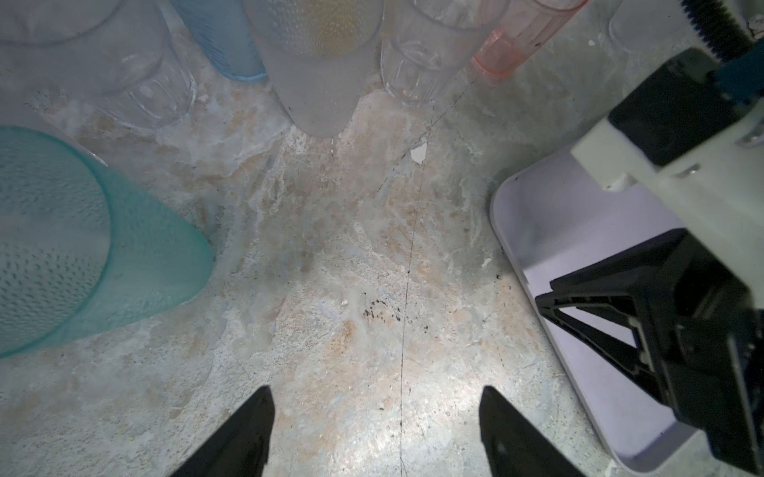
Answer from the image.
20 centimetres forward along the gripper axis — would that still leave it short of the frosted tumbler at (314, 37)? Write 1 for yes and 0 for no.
0
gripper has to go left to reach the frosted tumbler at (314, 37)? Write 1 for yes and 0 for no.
1
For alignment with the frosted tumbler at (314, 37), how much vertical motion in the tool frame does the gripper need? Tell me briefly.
That's 11.6 centimetres up, gripper frame.
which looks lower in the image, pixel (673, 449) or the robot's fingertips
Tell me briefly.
Pixel (673, 449) is lower in the image.
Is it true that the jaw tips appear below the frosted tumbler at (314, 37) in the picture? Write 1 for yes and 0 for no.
1.
